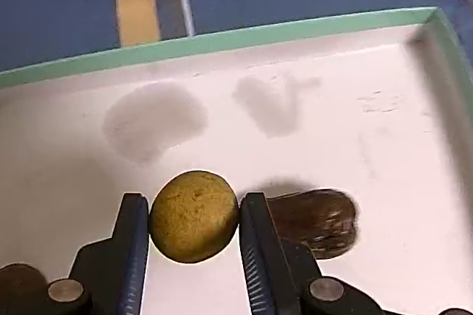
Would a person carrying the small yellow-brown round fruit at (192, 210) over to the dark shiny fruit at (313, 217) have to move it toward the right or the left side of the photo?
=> Right.
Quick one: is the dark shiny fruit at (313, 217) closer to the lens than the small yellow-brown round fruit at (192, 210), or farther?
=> Farther.
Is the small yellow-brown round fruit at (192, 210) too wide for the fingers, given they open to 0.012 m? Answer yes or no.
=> Yes.
